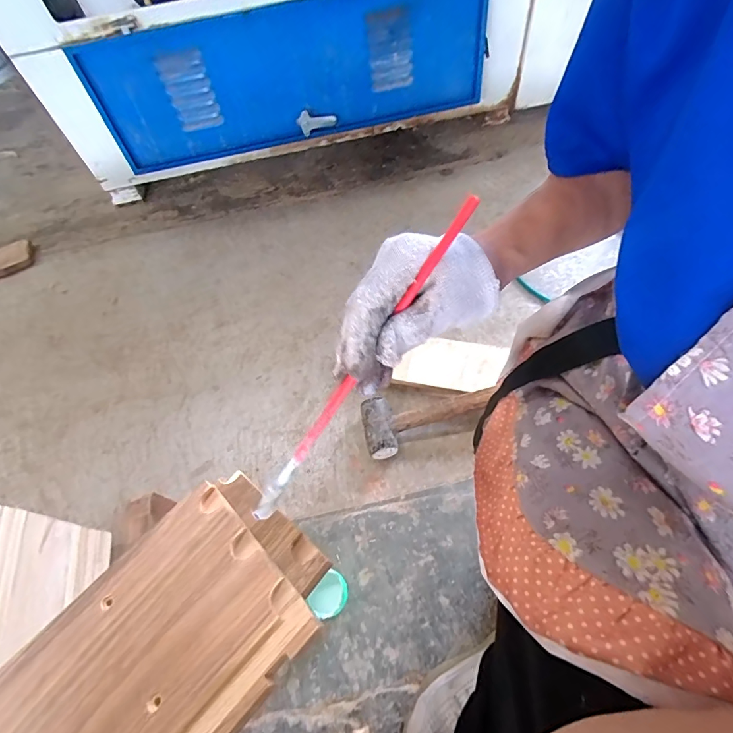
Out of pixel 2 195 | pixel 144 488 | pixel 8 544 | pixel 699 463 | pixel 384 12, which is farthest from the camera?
pixel 2 195

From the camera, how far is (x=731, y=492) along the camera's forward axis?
0.671ft

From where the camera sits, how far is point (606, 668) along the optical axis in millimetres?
209

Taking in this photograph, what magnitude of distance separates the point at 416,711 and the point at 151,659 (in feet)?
1.515

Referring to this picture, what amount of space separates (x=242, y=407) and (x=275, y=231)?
1.659ft

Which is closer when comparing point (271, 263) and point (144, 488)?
point (144, 488)

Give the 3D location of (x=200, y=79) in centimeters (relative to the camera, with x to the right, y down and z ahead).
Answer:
(-40.5, -70.2, 98.1)

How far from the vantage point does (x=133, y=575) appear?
0.819ft

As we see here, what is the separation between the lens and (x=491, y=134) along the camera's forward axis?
122.7 cm

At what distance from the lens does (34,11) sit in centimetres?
78.7

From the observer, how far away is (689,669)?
210mm

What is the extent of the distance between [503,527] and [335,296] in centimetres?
69.9

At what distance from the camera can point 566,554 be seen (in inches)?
10.32

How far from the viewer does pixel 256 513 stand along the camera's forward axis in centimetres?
27.9

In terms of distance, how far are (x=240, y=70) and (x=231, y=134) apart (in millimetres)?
151

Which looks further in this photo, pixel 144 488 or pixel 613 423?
pixel 144 488

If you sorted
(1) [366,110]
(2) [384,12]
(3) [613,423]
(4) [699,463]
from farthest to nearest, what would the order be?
(1) [366,110]
(2) [384,12]
(3) [613,423]
(4) [699,463]

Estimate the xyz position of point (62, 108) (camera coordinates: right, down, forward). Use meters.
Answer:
(-0.738, -0.627, 0.978)

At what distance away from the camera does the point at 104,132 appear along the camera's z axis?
3.429 ft

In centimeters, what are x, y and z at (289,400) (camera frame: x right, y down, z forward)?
(-15.3, 6.6, 81.2)

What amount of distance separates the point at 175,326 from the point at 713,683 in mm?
986

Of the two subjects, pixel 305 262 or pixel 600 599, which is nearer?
pixel 600 599

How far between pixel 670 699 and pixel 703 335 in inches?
6.65
